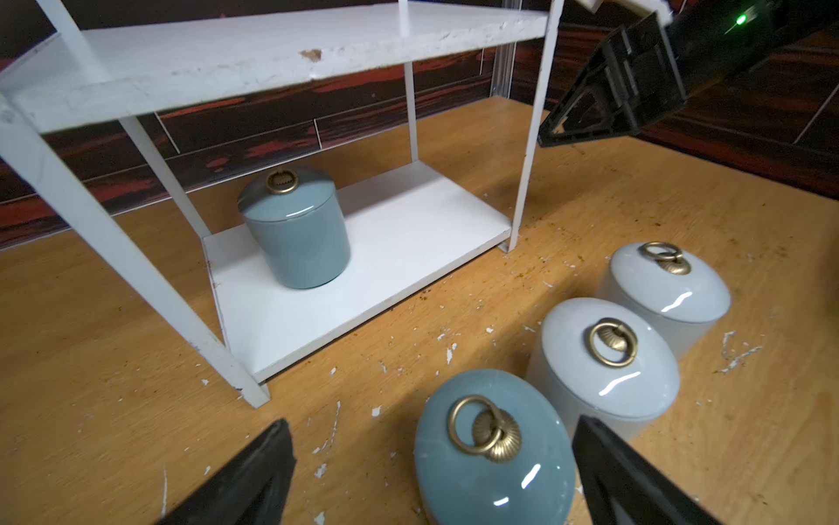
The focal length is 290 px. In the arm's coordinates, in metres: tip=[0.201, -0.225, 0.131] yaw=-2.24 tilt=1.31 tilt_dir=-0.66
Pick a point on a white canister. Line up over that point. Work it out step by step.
White canister: at (618, 385)
Spot straight below the gripper: (431, 480)
Offset right in the picture ≈ 0.098 m
Offset up in the picture ≈ 0.038 m
Picture right, in the arm's axes = (cos(yaw), sin(yaw)) = (cos(-2.24), sin(-2.24)) = (-0.620, -0.784)
Picture up, in the arm's axes = (-sin(yaw), cos(yaw)) = (0.784, -0.620)
Move = offset right × picture right + offset up × picture up = 0.098 × (-0.620, -0.784) + 0.038 × (0.784, -0.620) = (-0.031, -0.100) m
Target = tip + move = (0.201, -0.225) + (-0.031, -0.100) = (0.170, -0.325) m
Distance to move = √((-0.031)² + (-0.100)²) = 0.105 m
Already lined up (within 0.02 m)? 0.105 ≥ 0.02, so no
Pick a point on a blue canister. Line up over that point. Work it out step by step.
Blue canister: at (289, 208)
Spot straight below the gripper: (431, 480)
Offset right in the picture ≈ -0.103 m
Offset up in the picture ≈ 0.149 m
Picture right, in the arm's axes = (cos(yaw), sin(yaw)) = (cos(-2.24), sin(-2.24)) = (-0.620, -0.784)
Picture up, in the arm's axes = (-sin(yaw), cos(yaw)) = (0.784, -0.620)
Move = offset right × picture right + offset up × picture up = -0.103 × (-0.620, -0.784) + 0.149 × (0.784, -0.620) = (0.181, -0.012) m
Target = tip + move = (0.201, -0.225) + (0.181, -0.012) = (0.382, -0.237) m
Distance to move = √(0.181² + (-0.012)²) = 0.181 m
Already lined up (within 0.02 m)? 0.181 ≥ 0.02, so no
